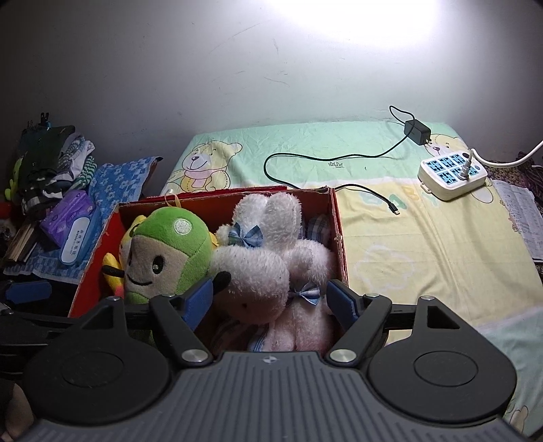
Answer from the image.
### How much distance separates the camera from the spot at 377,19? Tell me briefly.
Roughly 426 mm.

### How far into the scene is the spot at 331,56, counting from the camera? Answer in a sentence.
It's roughly 522 mm from the lens.

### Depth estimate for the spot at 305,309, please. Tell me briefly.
About 233 mm.

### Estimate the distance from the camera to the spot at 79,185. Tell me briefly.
590 mm.

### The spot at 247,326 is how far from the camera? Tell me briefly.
Looks like 227 mm.

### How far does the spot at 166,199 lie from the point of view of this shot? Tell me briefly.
Somewhere near 311 mm.

